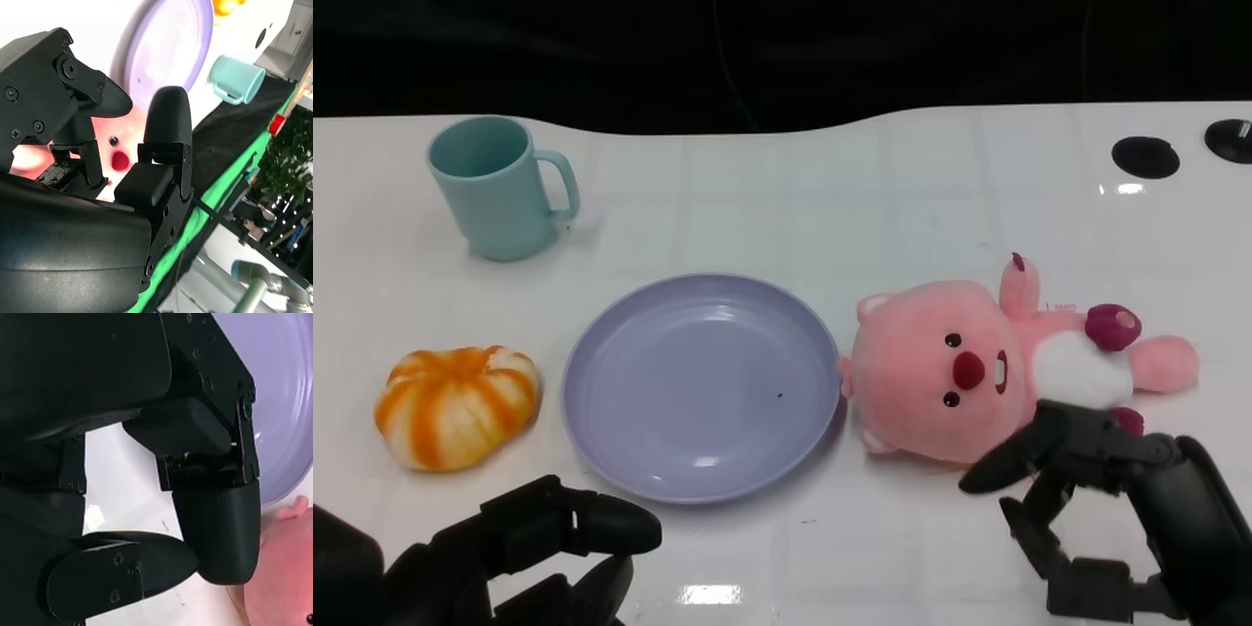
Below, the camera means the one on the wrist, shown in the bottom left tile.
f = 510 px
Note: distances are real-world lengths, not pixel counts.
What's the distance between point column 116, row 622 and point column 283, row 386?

Around 24.1 cm.

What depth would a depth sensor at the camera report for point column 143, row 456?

Around 35.4 cm.

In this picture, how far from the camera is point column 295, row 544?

Around 37.6 cm.

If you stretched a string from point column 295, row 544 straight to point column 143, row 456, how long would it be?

Around 13.4 cm.

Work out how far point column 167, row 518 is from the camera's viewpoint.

Around 37.1 cm.

